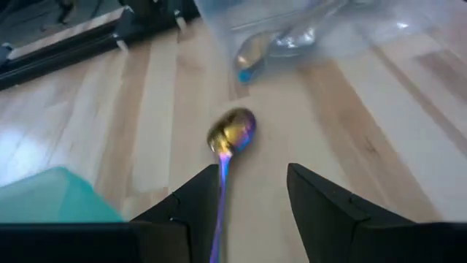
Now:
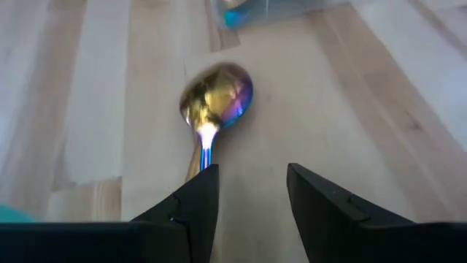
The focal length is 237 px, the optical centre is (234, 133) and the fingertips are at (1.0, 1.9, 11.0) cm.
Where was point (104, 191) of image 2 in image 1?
[157, 197]
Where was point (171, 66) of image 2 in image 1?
[202, 112]
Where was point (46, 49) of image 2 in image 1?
[120, 104]
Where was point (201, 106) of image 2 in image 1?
[222, 138]
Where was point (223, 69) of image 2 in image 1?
[238, 111]
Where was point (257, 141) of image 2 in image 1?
[260, 164]
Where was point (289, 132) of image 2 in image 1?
[282, 157]
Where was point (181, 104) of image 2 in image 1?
[208, 138]
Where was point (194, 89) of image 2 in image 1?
[218, 126]
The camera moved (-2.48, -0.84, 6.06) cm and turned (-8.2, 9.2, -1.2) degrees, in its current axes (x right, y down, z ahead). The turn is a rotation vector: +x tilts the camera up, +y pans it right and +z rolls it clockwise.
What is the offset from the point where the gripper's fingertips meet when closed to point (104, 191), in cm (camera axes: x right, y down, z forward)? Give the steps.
Match in image 1: (157, 197)
Lens distortion: small
Without the rotation = (157, 197) rotated by (8.2, -9.2, 1.2) degrees = (114, 163)
Disparity in y = 163 - 191 = -28 px
Pixels from centre = 163 - 133 = 30 px
Depth = (focal length · move down - pixels from centre · move ahead) / disparity = (237 · (-0.84) - 30 · 6.06) / (-28) = (-199.08 - 181.8) / (-28) = -380.88 / (-28) = 13.6 cm
Right of the camera = (x - centre x) · depth / focal length = (104 - 234) · 13.6 / 237 = -7.5 cm
Down from the camera = (y - centre y) · depth / focal length = (191 - 133) · 13.6 / 237 = 3.3 cm
Offset = (right, down, depth) - fingertips = (-7.5, 3.3, 13.6) - (1.0, 1.9, 11.0) = (-8.5, 1.4, 2.6) cm
Between the fingers? no
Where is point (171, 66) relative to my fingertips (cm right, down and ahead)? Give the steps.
Match in image 1: (202, 112)
Lens distortion: small, but the point shifts too little to triangulate reliably
Depth by eye ≈ 17.2 cm
Right of the camera = (x - centre x) · depth / focal length = (171 - 234) · 17.2 / 237 = -4.6 cm
Down from the camera = (y - centre y) · depth / focal length = (66 - 133) · 17.2 / 237 = -4.9 cm
Offset = (right, down, depth) - fingertips = (-4.6, -4.9, 17.2) - (1.0, 1.9, 11.0) = (-5.6, -6.8, 6.2) cm
Between the fingers? no
